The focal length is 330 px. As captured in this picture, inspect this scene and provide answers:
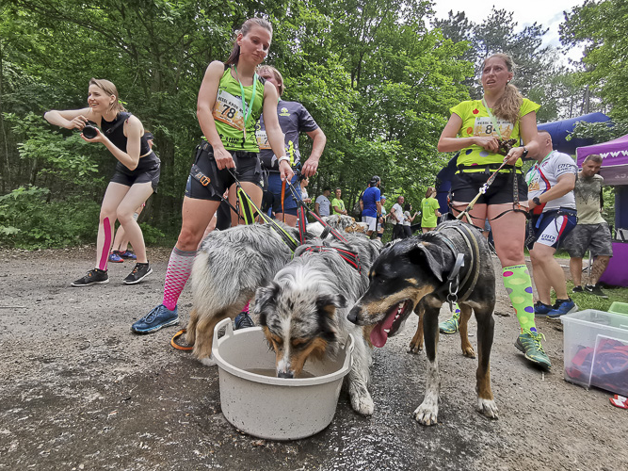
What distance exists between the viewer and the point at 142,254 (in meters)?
4.39

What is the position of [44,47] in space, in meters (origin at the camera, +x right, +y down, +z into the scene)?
(-6.78, -4.72, 8.02)

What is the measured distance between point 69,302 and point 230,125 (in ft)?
8.29

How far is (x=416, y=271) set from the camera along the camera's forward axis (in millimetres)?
1732

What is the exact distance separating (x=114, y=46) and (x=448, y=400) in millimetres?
9502

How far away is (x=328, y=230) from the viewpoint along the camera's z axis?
2.96 meters

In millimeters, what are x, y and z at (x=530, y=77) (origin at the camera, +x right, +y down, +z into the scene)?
(18310, -13357, 28310)

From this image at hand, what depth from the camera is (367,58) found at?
15903 mm

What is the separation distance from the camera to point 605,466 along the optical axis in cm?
162

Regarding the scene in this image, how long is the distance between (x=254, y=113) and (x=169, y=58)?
21.8 ft

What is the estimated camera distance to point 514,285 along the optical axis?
2691 mm

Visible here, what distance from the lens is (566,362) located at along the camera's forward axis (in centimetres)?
249

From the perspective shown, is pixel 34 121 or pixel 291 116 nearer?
pixel 291 116

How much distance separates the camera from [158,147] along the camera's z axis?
27.7 ft

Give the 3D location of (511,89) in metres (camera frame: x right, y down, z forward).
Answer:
(1.62, -1.20, 2.74)

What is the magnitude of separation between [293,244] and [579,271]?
18.5ft

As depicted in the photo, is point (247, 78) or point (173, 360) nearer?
point (173, 360)

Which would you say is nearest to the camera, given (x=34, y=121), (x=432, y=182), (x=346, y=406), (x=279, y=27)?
(x=346, y=406)

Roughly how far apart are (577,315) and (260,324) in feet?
8.34

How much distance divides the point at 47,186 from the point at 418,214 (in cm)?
1322

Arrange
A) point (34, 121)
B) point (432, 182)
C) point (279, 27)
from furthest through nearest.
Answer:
point (432, 182), point (279, 27), point (34, 121)

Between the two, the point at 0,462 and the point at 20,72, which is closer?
the point at 0,462

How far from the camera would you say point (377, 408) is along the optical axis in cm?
196
